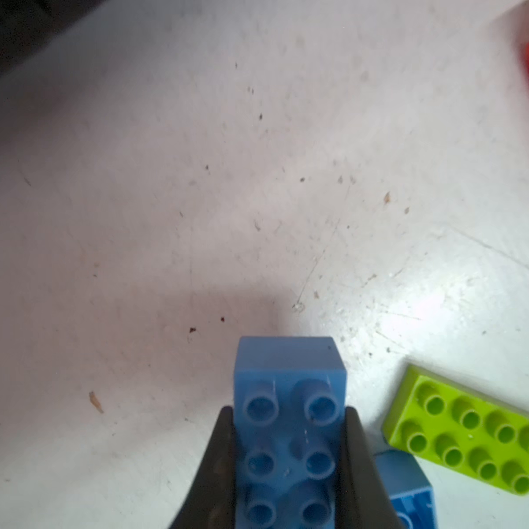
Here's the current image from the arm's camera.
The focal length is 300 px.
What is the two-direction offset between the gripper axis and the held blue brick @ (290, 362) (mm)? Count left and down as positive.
-4, -26
